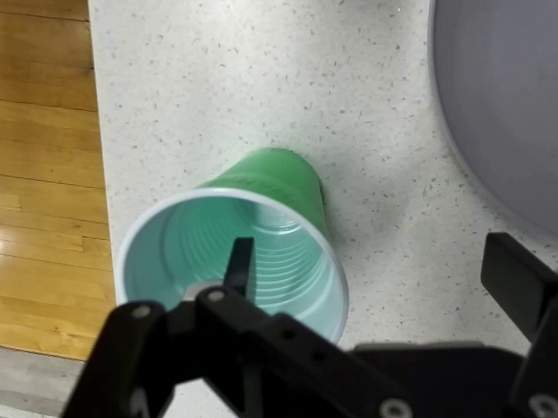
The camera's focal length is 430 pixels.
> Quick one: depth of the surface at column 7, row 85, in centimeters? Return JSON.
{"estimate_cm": 124.1}
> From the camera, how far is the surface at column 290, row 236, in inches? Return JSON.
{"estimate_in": 10.5}
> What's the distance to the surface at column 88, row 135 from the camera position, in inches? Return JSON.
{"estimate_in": 49.9}
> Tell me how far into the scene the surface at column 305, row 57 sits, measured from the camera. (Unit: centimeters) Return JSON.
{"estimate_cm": 23.5}
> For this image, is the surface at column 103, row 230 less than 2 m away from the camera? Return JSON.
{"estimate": true}
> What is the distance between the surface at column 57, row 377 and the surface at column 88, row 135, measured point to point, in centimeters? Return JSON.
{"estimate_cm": 102.4}
